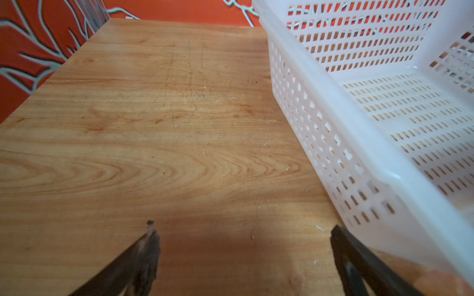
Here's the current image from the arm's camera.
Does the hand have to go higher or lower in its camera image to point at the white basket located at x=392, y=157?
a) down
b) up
b)
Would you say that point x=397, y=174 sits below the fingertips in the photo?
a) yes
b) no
b)
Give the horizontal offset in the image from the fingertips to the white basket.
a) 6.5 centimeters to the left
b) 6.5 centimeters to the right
b)
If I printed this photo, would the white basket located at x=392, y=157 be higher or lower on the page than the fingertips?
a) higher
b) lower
a)
